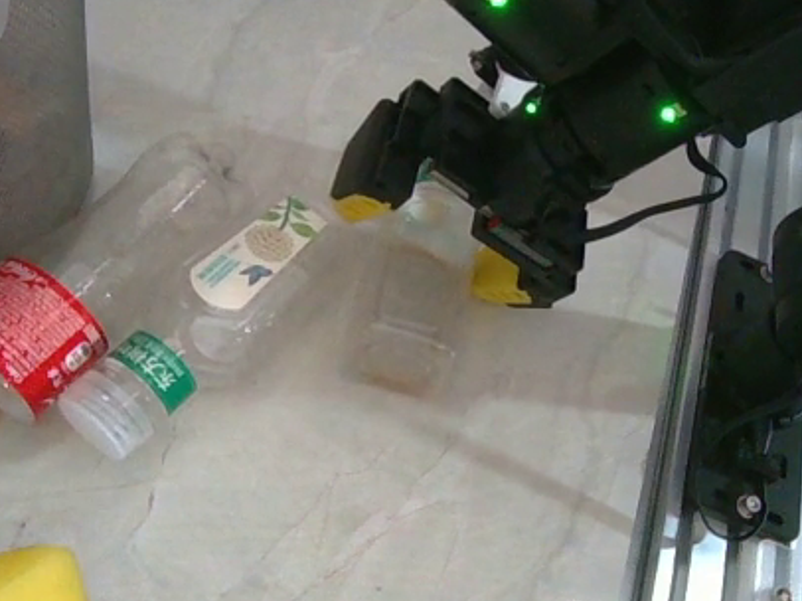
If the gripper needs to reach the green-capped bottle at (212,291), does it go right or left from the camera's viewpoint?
left
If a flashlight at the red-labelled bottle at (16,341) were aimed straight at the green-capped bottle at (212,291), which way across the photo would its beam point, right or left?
right
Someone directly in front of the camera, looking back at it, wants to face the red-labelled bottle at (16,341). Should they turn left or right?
right
